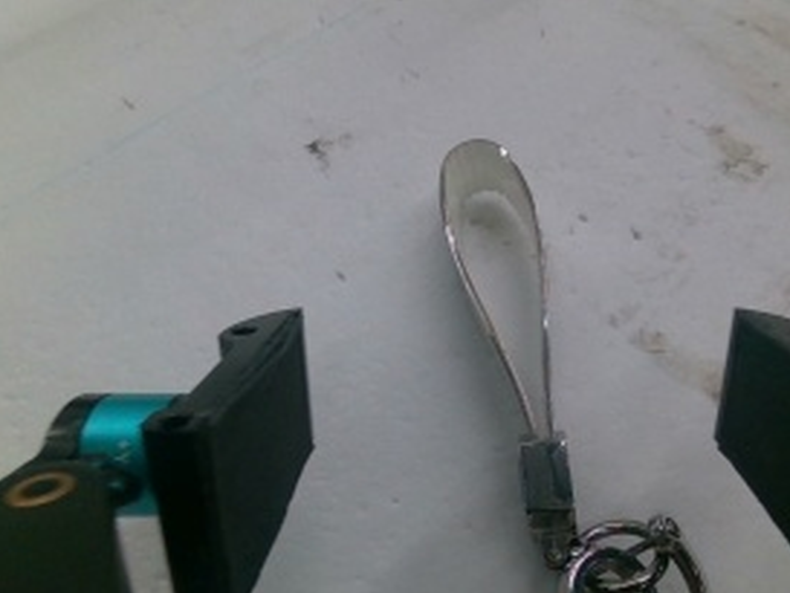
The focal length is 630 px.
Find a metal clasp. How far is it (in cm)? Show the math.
Location: (548, 484)
Endpoints: (541, 440), (555, 566)
Apparent span = sqrt((555 - 541)^2 + (566 - 440)^2) = 127 px
Actual span ≈ 2.3 cm
Depth = focal length * actual span / apparent span = 630 * 2.3 / 127 = 11.4 cm
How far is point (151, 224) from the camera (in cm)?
15.6
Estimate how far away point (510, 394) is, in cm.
13.7
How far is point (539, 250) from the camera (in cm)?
15.2
